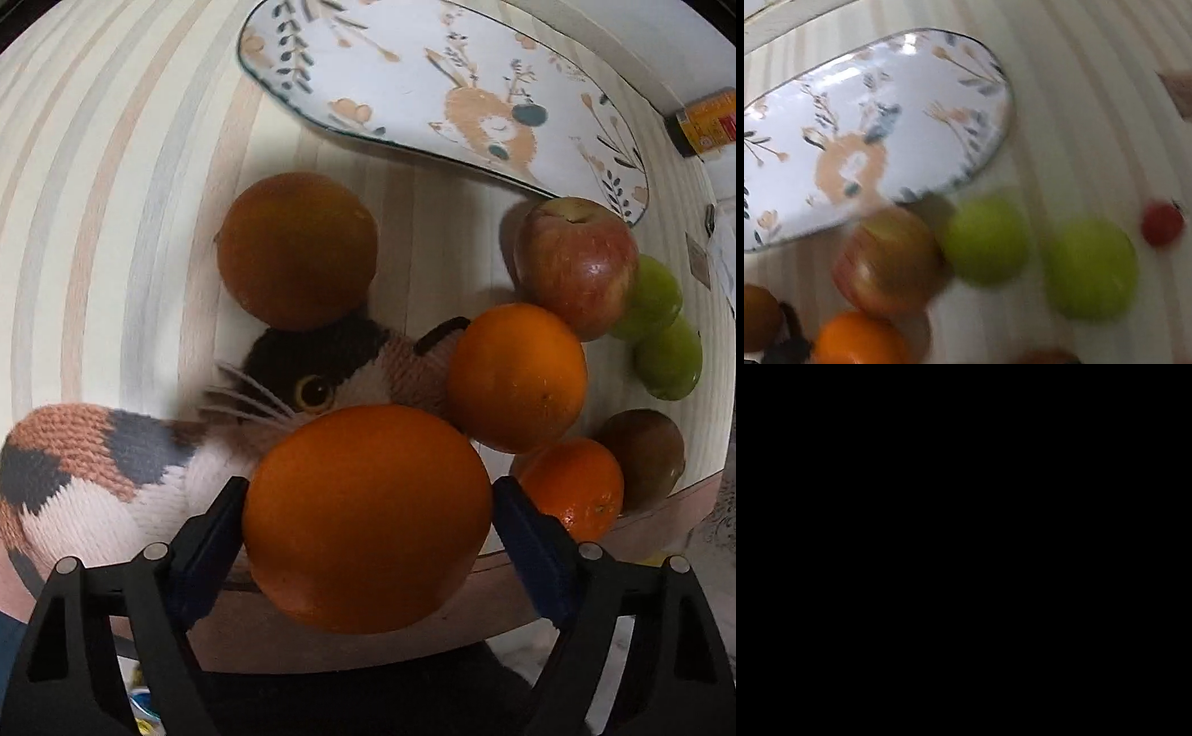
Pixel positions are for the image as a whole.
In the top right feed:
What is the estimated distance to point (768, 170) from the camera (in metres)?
0.242

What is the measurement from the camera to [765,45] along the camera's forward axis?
313 millimetres

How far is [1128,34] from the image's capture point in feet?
0.827

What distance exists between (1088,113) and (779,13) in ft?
1.133

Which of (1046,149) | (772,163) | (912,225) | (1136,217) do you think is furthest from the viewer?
(772,163)

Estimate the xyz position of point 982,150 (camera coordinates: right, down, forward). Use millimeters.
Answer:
(10, -20, 227)

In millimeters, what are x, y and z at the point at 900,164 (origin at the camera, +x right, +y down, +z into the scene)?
(-44, -12, 229)

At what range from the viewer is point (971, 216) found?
164mm

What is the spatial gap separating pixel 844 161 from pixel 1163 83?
0.247m

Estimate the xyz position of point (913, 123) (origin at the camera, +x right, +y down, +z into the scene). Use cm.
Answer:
(-3.6, -4.1, 23.6)

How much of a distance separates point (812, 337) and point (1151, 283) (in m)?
0.221

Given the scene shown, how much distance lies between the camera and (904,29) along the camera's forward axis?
0.921 ft

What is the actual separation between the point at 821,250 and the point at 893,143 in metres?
0.089

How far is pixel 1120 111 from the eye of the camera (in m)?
0.226

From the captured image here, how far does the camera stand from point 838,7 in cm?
31.2

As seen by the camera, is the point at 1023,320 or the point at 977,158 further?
the point at 977,158

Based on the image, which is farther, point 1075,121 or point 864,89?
point 864,89

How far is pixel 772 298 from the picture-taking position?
0.661 feet

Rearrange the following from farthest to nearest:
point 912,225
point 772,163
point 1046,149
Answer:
point 772,163 → point 1046,149 → point 912,225

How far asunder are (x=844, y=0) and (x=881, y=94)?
15.8 cm

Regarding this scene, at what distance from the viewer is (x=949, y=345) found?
18.4cm

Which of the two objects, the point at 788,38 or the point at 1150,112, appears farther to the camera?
the point at 788,38

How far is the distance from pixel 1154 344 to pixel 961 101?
199 mm
